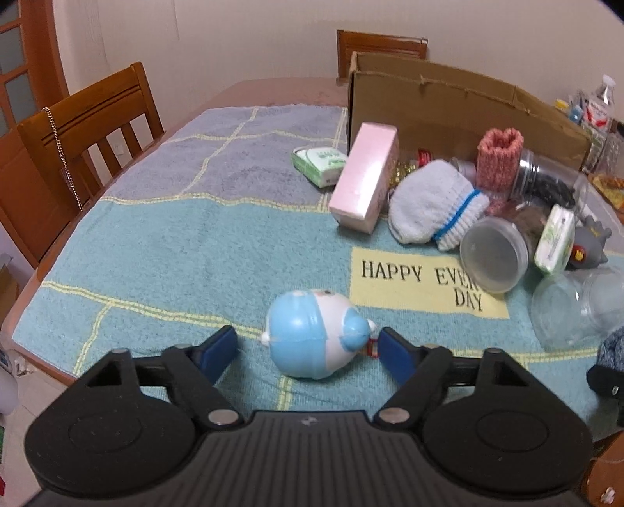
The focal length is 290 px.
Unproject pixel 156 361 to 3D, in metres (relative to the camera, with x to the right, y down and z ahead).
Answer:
(-0.053, 0.034, 0.086)

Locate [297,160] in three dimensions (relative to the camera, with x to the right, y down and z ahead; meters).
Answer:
(-0.012, -0.104, 0.286)

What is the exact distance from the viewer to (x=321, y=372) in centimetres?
12.9

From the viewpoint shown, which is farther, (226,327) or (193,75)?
(193,75)

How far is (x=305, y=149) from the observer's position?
0.936 feet

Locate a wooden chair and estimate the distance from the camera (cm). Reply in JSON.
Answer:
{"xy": [86, 129], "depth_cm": 48.4}

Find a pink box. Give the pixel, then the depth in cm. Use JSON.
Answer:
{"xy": [363, 183], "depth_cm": 19.9}

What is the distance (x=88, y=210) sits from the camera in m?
0.27

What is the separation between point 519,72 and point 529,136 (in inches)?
50.56

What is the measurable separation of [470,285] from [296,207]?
0.16m

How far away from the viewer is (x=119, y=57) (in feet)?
3.37

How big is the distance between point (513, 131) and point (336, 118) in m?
0.28

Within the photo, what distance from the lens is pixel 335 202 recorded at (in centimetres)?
20.2

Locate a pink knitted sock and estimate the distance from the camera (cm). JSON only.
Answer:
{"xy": [499, 159], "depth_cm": 18.9}

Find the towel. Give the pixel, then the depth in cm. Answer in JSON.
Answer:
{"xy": [176, 253], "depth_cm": 21.4}

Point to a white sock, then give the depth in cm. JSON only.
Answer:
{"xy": [433, 202], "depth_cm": 19.8}

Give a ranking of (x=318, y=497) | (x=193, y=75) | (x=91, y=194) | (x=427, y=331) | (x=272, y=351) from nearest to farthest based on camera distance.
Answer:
(x=318, y=497) < (x=272, y=351) < (x=427, y=331) < (x=91, y=194) < (x=193, y=75)

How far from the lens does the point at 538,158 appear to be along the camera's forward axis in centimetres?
19.0

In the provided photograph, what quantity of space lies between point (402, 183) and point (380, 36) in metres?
1.13

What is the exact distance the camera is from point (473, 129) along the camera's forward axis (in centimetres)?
22.7

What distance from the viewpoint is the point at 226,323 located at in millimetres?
171
